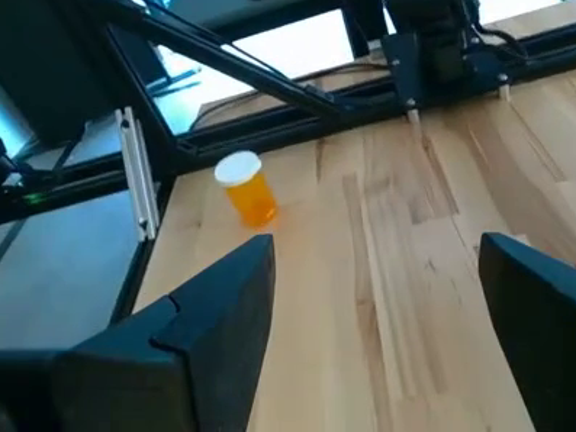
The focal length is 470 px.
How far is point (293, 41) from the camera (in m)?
0.882
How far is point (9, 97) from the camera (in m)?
2.494
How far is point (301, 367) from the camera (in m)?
0.342
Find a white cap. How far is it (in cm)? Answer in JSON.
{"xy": [238, 165], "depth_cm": 45.2}
